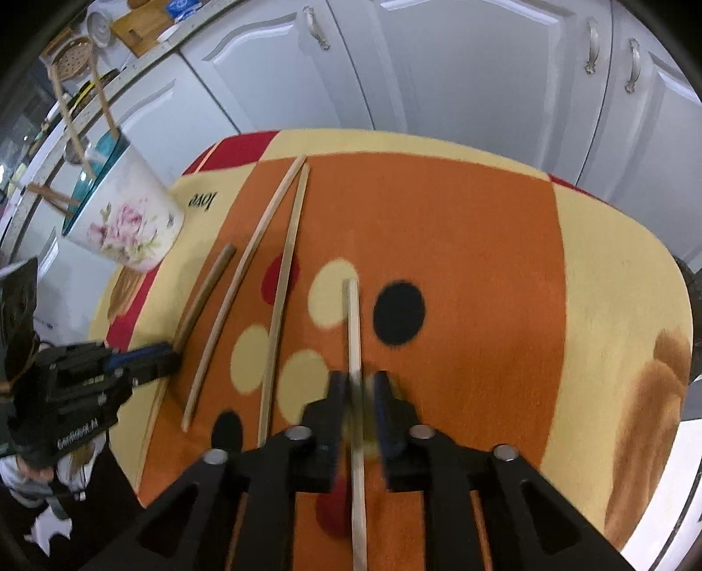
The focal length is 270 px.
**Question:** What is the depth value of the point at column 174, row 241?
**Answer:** 23.5 cm

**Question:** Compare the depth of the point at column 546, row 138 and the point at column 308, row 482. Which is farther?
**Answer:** the point at column 546, row 138

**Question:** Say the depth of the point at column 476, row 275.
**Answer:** 13.1 cm

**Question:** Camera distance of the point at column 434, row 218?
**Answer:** 15.0 cm

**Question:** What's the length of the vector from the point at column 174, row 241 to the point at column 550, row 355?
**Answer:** 32.8 cm

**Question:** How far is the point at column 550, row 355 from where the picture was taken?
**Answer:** 10.6 cm

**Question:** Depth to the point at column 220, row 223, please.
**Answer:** 21.4 cm

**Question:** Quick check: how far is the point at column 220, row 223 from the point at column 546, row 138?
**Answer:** 52.2 cm

